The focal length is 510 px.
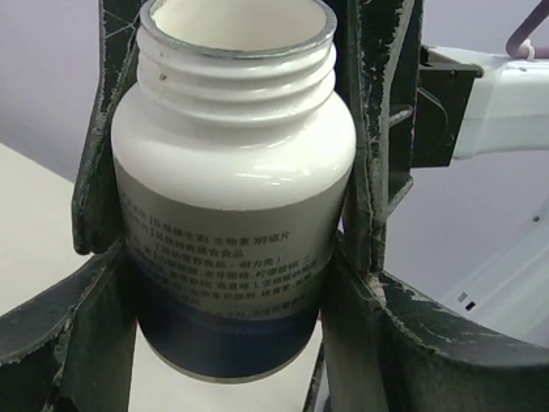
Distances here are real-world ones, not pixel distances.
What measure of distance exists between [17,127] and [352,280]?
2.772 feet

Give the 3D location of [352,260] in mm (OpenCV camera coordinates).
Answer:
(17, 12, 115)

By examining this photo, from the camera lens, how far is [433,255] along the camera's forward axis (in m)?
0.742

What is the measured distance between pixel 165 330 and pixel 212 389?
1.429ft

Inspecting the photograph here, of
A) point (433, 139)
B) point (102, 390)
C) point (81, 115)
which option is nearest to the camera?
point (102, 390)

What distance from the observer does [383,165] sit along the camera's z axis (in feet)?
0.369

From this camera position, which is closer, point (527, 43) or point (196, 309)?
point (196, 309)

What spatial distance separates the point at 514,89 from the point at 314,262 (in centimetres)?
23.3

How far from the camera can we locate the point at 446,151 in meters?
0.280

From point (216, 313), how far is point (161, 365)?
1.460 feet

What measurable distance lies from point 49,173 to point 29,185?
52 millimetres

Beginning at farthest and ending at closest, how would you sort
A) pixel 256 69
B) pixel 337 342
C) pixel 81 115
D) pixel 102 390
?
pixel 81 115
pixel 337 342
pixel 102 390
pixel 256 69

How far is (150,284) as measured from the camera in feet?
0.356

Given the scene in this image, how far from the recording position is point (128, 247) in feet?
0.372

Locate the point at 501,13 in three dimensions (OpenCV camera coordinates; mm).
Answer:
(274, -233, 619)

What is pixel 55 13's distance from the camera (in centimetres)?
73.4

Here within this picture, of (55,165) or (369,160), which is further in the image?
(55,165)

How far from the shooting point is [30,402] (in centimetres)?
6.6

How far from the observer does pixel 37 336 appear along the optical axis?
75mm

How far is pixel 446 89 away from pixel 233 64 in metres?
0.213

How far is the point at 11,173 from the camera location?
693mm

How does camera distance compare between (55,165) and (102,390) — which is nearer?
(102,390)

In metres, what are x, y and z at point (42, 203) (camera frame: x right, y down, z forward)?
(-0.311, -0.003, 0.665)
